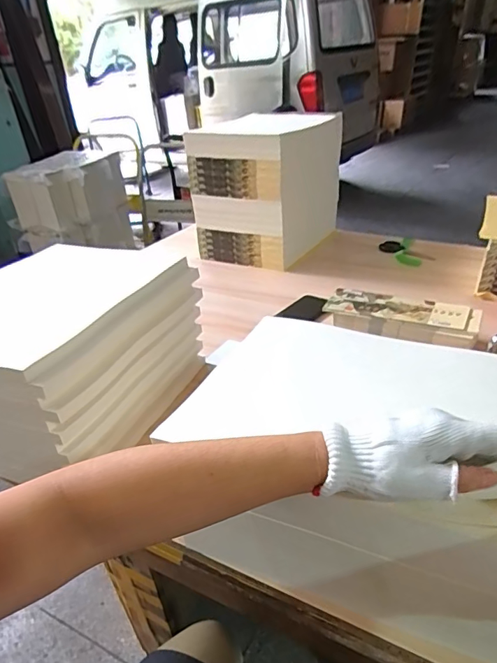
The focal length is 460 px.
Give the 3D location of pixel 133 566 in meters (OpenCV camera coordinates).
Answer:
(-0.217, 0.436, 0.768)

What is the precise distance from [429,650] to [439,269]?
99.1 cm

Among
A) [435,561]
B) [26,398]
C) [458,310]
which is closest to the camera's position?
[435,561]

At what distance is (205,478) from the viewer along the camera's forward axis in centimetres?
32.1

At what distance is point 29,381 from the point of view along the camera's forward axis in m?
0.499

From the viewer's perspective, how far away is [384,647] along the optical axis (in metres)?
0.392

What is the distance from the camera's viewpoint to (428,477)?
0.291 m

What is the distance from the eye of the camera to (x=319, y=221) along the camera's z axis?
4.622 feet

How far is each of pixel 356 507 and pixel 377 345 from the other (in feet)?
0.849

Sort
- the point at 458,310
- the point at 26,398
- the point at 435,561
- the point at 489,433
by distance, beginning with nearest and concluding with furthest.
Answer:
the point at 489,433 → the point at 435,561 → the point at 26,398 → the point at 458,310

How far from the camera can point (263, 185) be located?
118.2 centimetres

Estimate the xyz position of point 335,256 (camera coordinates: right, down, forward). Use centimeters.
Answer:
(23.8, -18.1, 133.9)

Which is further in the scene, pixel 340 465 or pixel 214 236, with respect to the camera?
pixel 214 236

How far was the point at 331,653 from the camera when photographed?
3.332 feet

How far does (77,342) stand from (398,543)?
42.8 centimetres

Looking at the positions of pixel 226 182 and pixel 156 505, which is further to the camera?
pixel 226 182

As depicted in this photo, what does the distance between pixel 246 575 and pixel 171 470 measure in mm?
227

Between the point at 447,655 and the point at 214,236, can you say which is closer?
the point at 447,655

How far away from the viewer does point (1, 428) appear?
0.561m

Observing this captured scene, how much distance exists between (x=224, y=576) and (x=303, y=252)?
3.400 ft

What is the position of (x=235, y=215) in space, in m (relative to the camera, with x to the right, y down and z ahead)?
(-0.033, -0.262, 1.252)

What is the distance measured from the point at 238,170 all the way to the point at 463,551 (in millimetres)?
1042

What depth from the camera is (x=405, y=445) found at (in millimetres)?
306
